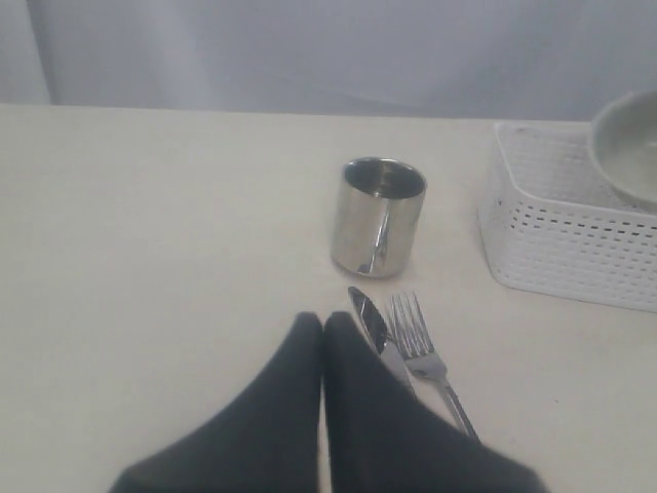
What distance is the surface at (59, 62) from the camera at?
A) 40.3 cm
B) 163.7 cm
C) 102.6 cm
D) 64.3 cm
D
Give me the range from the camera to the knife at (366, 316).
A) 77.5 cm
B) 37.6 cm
B
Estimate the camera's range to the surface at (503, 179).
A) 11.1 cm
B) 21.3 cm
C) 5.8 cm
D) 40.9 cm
D
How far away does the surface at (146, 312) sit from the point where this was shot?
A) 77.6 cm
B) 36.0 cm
B
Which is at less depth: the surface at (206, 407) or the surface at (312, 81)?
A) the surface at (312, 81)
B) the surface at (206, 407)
B
